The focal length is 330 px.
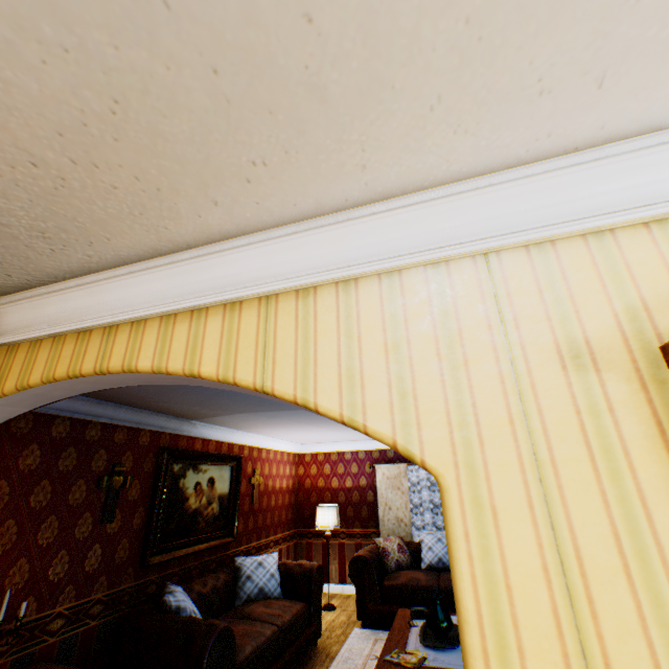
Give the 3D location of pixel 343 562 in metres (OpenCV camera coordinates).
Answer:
(0.20, 5.21, 7.64)

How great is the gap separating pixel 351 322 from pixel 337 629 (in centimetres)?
668

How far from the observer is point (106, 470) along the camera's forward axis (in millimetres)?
3846

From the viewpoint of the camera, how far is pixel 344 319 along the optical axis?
119 centimetres

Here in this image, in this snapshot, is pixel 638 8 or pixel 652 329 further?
pixel 652 329

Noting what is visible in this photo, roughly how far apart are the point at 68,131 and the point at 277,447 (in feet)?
24.8

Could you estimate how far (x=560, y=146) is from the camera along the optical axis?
1002 millimetres

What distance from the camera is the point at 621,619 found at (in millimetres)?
713

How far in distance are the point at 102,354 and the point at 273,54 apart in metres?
1.37

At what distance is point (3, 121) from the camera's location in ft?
2.92

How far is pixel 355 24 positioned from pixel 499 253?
0.75 meters

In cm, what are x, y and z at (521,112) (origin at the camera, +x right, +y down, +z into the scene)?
(50, -60, 90)

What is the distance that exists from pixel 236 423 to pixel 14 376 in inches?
163

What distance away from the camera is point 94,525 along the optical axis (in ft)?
11.9

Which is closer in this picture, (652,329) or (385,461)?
(652,329)

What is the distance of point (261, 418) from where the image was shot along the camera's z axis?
5.17m

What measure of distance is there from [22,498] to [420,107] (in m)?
4.32

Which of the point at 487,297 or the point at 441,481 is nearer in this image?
the point at 441,481

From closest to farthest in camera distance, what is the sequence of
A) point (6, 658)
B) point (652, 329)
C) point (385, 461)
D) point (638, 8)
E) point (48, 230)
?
point (638, 8), point (652, 329), point (48, 230), point (6, 658), point (385, 461)

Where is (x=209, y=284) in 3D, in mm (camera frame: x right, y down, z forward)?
(-519, -206, 1391)

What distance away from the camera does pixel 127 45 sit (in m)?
0.74

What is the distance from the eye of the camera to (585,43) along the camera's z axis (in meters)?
0.76

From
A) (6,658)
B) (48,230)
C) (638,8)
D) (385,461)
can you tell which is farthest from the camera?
(385,461)
